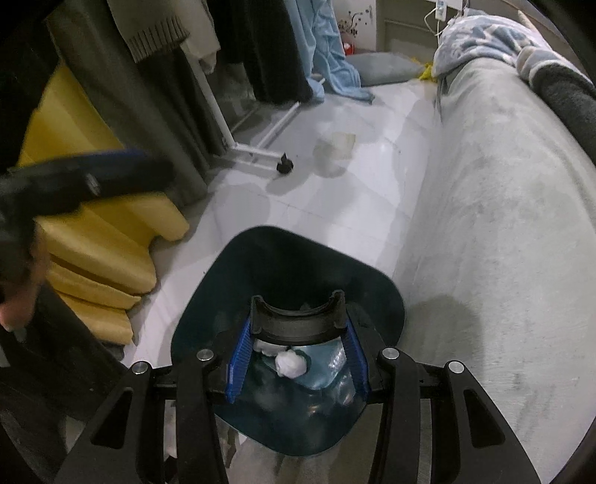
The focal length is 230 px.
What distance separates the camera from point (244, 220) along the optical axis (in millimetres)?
628

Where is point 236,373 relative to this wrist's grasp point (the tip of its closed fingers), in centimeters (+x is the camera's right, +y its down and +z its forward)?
(-2.3, 0.8, -5.6)

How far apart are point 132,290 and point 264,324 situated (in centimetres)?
62.7

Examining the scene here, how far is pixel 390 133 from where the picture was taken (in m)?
0.699

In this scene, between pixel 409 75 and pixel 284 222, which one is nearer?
pixel 284 222

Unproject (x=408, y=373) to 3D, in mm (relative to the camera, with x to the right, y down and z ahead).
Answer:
(37, 41, 62)

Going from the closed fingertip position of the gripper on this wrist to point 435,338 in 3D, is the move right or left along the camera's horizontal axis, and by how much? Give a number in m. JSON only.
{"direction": "right", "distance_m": 0.090}

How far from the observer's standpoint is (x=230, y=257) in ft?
0.896

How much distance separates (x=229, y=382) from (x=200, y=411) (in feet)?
0.058

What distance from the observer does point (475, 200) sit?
0.480ft

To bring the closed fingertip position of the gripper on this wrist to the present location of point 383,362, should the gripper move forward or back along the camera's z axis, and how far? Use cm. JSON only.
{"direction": "back", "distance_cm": 5.9}

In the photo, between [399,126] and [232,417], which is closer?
[232,417]

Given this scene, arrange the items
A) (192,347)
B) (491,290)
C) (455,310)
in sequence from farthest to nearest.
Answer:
(192,347), (455,310), (491,290)

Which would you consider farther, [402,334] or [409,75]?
[409,75]

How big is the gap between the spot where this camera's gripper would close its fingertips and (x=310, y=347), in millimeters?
361

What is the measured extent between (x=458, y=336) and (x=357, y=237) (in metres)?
0.466

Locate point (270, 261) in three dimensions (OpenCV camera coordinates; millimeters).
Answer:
(-38, 16, 321)

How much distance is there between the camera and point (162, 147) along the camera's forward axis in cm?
46.8

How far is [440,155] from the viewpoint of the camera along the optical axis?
0.338 m

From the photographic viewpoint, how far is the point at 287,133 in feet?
2.496

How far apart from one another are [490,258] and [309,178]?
1.960ft

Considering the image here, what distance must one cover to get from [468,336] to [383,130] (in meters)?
0.816

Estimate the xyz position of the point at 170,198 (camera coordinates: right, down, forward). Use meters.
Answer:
(-0.388, -0.161, 0.615)

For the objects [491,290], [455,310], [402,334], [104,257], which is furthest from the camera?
[104,257]

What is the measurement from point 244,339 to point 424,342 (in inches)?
4.79

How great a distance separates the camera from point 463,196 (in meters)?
0.168

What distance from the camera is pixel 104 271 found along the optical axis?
16.66 inches
